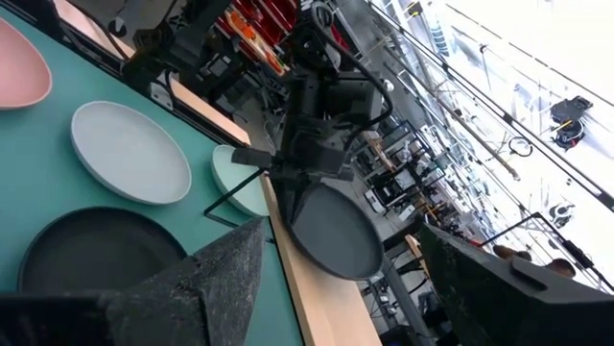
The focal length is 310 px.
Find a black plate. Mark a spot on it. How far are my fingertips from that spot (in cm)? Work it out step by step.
Where the fingertips would meet: at (338, 227), depth ≈ 10.9 cm
Black plate: at (103, 248), depth ≈ 36.7 cm
Forward = object depth - fingertip depth = 36.7 - 10.9 = 25.8 cm
Right of the fingertips ≈ -25.6 cm
Down from the fingertips ≈ 6.9 cm
Straight-line distance = √(forward² + right² + down²) = √(25.8² + (-25.6)² + 6.9²) = 37.0 cm
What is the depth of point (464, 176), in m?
4.687
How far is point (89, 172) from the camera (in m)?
0.414
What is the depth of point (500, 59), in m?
4.280
